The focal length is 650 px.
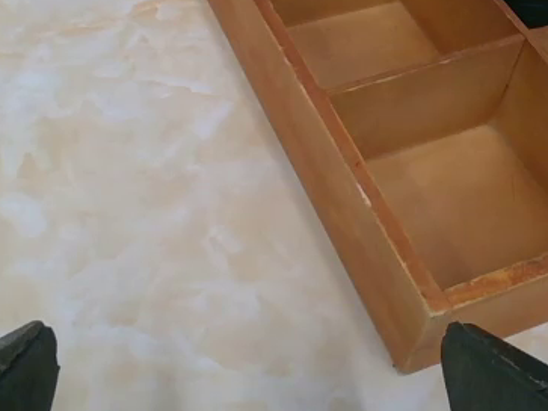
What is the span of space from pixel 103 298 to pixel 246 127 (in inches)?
3.78

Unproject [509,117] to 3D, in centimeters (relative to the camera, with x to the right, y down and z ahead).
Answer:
(9.4, -3.5, 26.4)

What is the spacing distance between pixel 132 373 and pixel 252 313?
4.6cm

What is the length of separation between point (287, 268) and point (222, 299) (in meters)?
0.03

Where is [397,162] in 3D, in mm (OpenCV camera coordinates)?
(50, -17, 265)

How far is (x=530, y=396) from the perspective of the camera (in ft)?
0.33

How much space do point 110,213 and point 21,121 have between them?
6.6 centimetres

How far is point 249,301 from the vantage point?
9.19 inches

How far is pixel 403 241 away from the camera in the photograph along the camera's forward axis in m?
0.19

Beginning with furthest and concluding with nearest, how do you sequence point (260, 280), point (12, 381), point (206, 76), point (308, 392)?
point (206, 76) → point (260, 280) → point (308, 392) → point (12, 381)

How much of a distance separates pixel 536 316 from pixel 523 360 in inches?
4.37

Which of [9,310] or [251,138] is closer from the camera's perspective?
[9,310]

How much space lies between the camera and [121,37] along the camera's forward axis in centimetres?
31.5

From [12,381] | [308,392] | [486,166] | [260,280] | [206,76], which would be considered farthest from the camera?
[206,76]

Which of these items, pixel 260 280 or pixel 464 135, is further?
pixel 464 135

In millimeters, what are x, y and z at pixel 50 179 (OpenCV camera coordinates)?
(-91, -10, 265)

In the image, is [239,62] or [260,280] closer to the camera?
[260,280]

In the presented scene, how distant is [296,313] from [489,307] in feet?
0.23

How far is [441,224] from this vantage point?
0.814 ft

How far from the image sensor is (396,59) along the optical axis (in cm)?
30.0

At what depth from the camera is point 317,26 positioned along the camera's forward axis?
31.2 cm

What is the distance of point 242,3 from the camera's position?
10.68 inches

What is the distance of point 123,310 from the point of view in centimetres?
23.1
